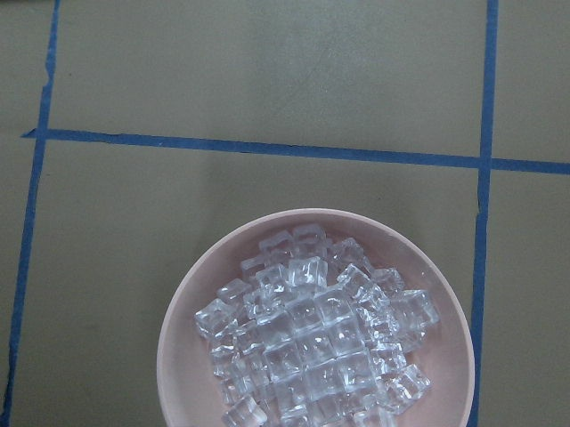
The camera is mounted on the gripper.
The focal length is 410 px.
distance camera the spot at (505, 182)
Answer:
35.9 cm.
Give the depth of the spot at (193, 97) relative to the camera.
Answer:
37.9 cm.
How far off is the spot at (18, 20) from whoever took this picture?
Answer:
39.2 cm.
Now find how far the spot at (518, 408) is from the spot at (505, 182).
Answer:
19.3 cm.
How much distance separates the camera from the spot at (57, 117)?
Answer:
38.4 cm.
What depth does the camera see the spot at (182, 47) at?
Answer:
38.3 cm.
